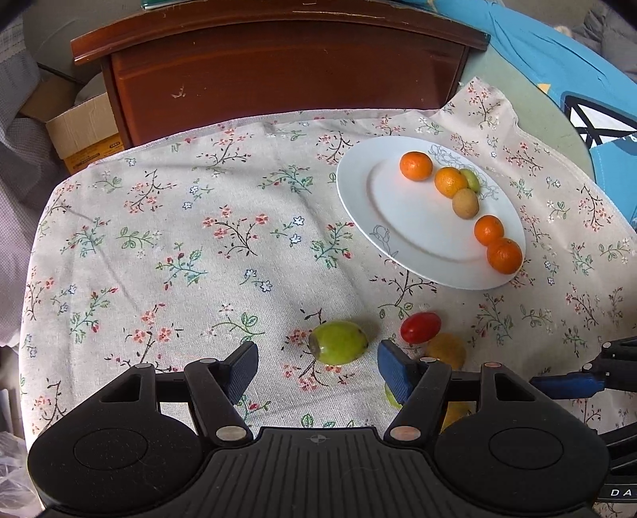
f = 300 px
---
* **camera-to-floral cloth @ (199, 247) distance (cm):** 21.9
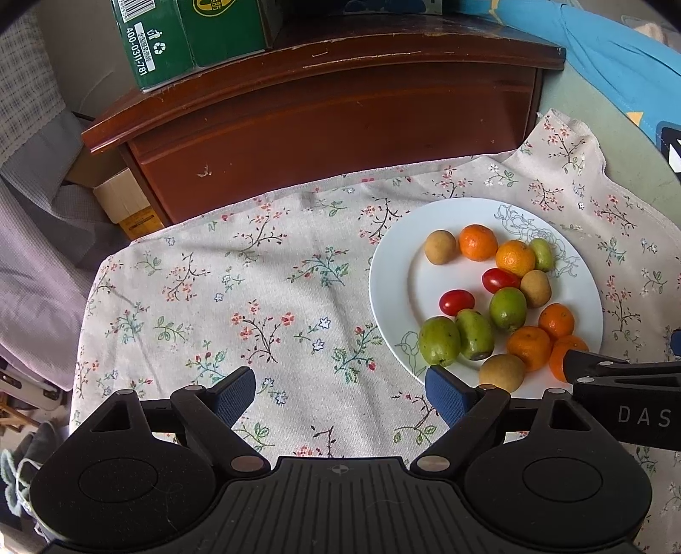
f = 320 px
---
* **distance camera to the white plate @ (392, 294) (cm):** 23.7
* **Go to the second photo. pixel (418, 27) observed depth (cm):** 21.1
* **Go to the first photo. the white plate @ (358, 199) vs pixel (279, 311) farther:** white plate @ (358, 199)
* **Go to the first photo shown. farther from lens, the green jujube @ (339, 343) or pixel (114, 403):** green jujube @ (339, 343)
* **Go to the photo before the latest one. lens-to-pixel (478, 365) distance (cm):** 18.8
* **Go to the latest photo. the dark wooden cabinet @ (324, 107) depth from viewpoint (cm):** 24.8
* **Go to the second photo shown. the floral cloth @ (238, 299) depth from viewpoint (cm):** 26.6
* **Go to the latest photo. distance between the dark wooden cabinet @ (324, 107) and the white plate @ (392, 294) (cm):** 17.6
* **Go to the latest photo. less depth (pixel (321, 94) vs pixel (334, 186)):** pixel (321, 94)
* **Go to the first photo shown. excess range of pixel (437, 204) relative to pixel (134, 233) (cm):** 5.1
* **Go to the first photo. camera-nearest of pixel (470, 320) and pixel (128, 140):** pixel (470, 320)
